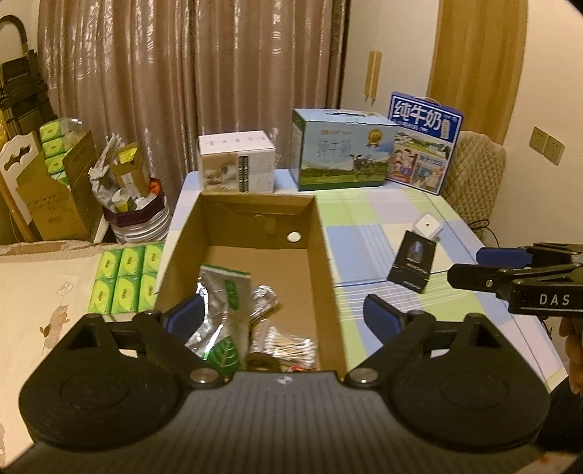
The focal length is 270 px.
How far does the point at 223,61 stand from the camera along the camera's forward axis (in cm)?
127.5

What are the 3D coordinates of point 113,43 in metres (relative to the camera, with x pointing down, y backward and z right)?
(-1.046, -1.017, -0.955)

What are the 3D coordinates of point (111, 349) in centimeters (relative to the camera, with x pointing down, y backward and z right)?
(3.6, -6.4, -5.2)

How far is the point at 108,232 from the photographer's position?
1.08m

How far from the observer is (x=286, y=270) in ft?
1.69

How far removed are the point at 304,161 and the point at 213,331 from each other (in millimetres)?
491

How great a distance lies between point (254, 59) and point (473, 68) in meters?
1.13

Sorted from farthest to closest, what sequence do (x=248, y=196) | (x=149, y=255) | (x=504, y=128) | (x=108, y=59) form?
(x=108, y=59) → (x=504, y=128) → (x=149, y=255) → (x=248, y=196)

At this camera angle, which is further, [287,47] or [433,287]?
[287,47]

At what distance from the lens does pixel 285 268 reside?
0.52 metres

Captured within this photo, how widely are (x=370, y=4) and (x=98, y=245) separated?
158.6 cm

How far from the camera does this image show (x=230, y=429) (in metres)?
0.04

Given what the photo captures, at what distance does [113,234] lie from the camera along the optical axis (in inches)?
43.22

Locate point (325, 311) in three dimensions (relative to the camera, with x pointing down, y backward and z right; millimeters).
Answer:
(111, -363, 55)

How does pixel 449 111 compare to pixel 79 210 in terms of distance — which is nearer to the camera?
pixel 449 111

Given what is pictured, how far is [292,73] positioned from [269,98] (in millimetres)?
203

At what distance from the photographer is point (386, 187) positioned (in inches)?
31.31

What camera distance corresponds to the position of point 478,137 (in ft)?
2.61

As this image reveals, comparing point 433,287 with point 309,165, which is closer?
point 433,287

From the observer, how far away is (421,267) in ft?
1.57

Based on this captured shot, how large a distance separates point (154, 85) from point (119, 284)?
1.18 metres

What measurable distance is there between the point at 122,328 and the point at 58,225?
3.864 ft

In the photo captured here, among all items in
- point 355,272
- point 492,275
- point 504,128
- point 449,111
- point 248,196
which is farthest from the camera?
point 504,128
